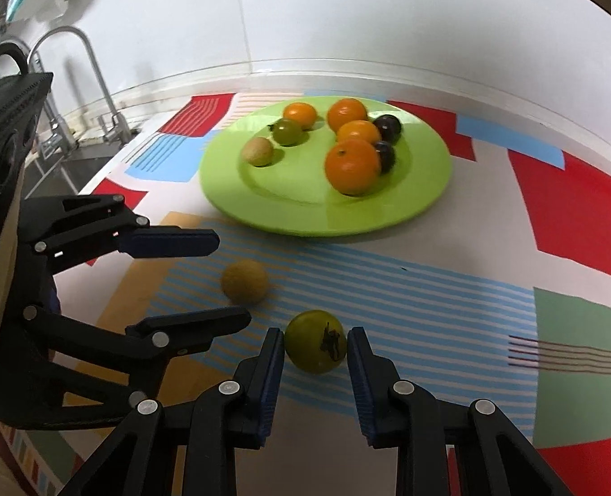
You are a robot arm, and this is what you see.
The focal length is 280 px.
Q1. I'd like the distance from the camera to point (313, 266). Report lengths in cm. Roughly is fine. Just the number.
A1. 17

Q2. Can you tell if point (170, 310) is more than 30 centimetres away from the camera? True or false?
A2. false

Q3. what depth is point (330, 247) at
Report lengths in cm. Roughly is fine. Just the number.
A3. 18

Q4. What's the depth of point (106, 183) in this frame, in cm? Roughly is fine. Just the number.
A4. 25

